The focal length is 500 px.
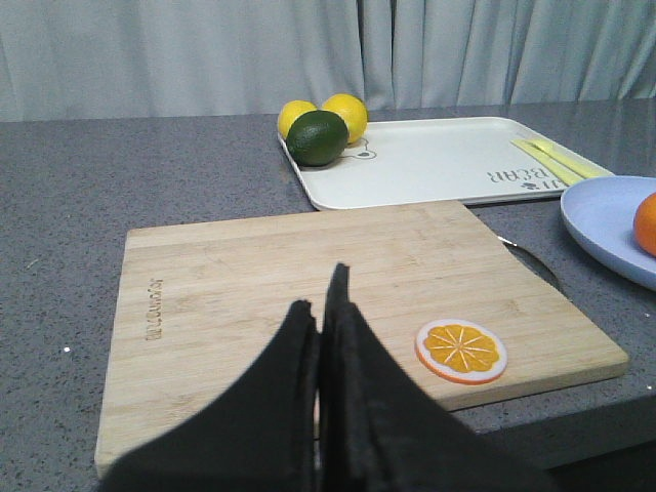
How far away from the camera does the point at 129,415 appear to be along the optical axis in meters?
0.28

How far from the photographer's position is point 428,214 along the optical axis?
50.2cm

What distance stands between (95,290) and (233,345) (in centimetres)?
14.5

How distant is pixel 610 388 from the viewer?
12.93 inches

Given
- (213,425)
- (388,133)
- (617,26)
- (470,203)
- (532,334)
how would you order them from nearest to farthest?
(213,425), (532,334), (470,203), (388,133), (617,26)

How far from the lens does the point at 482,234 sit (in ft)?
1.54

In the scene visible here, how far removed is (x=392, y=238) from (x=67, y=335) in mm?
270

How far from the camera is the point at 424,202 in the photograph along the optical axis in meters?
0.52

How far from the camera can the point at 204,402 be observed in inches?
11.33

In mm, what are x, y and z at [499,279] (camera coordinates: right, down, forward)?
(138, 45, 406)

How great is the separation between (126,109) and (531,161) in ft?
1.97

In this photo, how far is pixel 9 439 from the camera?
282 mm

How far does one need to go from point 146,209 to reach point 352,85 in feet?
1.46

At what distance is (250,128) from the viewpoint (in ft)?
2.52

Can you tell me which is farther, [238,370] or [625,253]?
[625,253]

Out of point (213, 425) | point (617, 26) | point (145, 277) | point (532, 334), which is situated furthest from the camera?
point (617, 26)

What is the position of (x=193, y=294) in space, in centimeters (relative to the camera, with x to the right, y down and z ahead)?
(-10.1, 5.3, 37.4)

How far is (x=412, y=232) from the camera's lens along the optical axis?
0.47 m

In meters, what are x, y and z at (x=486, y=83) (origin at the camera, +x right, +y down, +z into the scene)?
(0.286, -0.254, 0.918)

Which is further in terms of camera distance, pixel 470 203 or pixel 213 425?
pixel 470 203

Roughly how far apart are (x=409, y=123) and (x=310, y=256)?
0.42 meters

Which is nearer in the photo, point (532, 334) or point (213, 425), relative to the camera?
point (213, 425)

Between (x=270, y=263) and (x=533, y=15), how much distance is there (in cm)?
71.4
